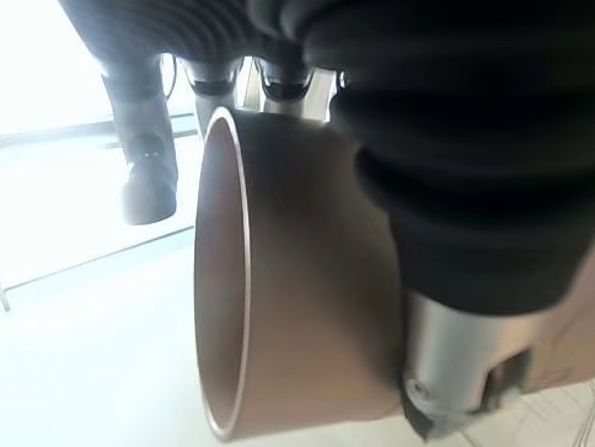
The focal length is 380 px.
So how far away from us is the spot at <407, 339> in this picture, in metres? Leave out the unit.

0.077

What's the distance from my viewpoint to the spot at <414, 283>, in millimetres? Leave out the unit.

66

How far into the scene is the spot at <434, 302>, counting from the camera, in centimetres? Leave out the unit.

6.4

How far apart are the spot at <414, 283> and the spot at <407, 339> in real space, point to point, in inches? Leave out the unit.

0.7

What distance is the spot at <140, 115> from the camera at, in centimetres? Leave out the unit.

10.1

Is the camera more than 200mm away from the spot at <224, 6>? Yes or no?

No

